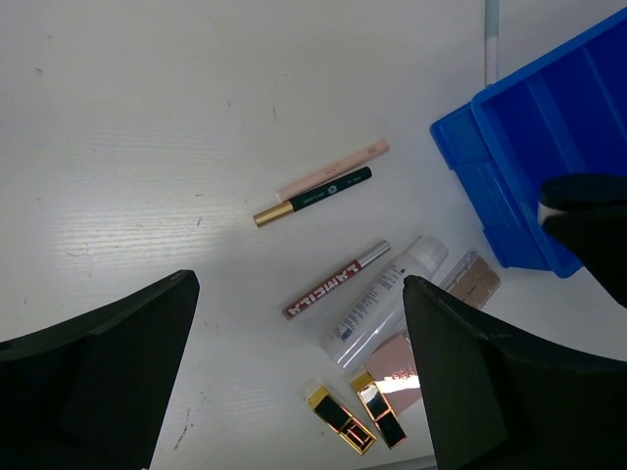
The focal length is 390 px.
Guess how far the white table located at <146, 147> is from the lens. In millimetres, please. 363 millimetres
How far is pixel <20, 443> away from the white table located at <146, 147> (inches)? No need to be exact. 13 inches
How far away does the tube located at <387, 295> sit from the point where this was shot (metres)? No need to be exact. 0.38 metres
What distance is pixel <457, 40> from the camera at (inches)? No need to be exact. 17 inches
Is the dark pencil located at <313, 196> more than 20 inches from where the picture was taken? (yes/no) no
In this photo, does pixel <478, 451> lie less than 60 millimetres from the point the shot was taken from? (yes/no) no
